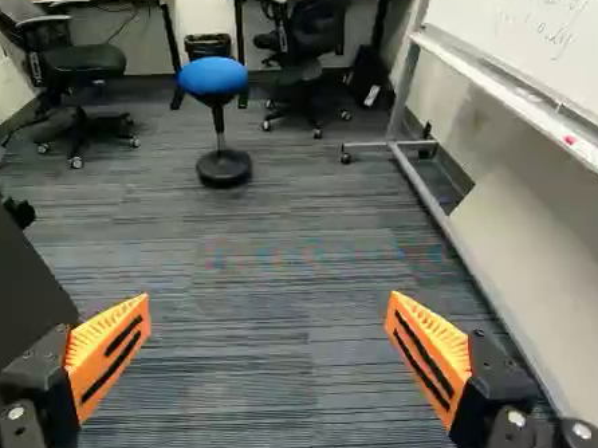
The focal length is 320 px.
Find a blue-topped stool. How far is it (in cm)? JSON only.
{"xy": [213, 81], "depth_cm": 139.1}
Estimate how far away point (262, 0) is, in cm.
174.0
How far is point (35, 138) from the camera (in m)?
2.265
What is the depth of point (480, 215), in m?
1.296
